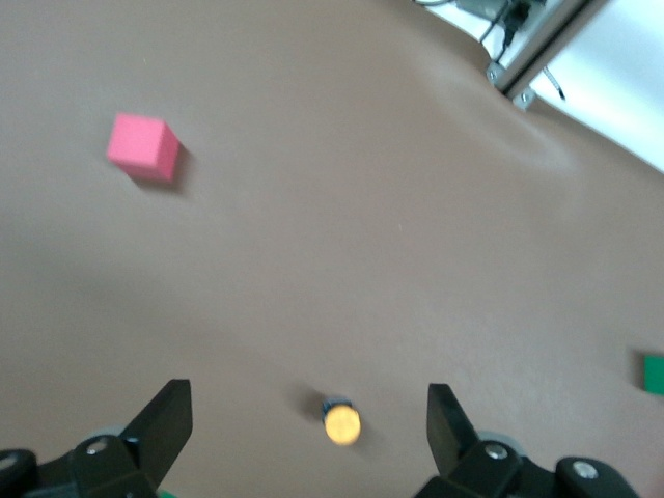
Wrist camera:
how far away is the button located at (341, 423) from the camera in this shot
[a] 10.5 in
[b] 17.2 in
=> b
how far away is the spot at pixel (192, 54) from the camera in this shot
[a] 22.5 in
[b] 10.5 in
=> a
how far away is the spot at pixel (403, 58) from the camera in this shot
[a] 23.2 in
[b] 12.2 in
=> a
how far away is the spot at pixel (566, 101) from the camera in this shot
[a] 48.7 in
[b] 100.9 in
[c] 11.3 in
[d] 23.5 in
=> d
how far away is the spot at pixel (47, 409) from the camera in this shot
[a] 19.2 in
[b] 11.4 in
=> a
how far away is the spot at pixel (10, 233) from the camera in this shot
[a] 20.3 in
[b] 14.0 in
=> a
